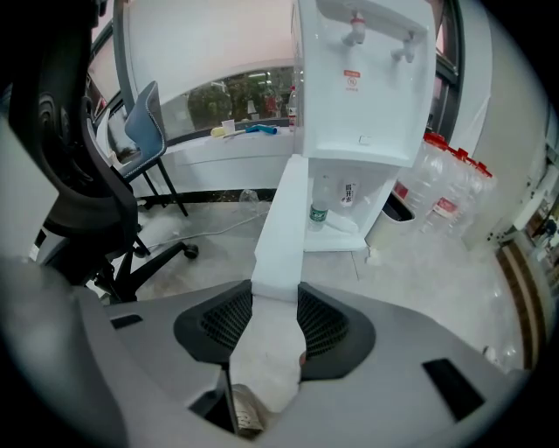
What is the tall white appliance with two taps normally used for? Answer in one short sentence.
It is used to dispense drinking water.
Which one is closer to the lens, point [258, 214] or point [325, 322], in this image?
Point [325, 322], it seems.
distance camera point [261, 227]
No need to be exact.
It's about 66 centimetres away.
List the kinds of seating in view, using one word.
Chairs
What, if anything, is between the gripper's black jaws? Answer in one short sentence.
A long white object is between the jaws.
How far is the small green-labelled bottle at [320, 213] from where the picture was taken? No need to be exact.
Close to 44 centimetres.
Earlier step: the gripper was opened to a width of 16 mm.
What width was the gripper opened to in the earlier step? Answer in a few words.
16 mm
